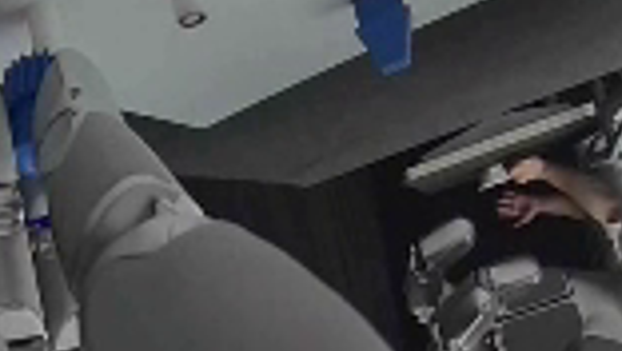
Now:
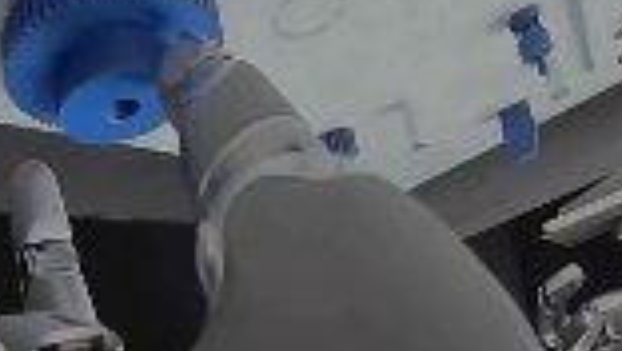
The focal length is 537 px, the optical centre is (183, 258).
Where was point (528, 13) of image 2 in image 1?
out of view
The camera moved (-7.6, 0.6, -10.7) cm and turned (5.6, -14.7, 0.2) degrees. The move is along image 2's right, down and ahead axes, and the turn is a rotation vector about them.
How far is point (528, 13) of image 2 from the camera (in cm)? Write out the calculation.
Same point in image 1: out of view, so can't triangulate
Depth ~ 17.5 cm
